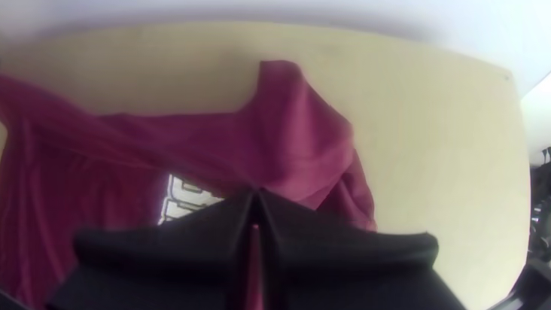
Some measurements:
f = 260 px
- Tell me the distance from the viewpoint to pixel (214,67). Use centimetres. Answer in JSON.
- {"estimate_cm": 30.2}
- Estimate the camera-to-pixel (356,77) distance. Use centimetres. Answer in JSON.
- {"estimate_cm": 28.3}
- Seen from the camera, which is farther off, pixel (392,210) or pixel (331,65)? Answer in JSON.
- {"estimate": "pixel (331,65)"}
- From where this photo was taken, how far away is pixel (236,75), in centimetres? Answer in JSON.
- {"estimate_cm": 29.6}
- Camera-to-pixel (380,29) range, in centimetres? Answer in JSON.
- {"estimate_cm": 42.6}
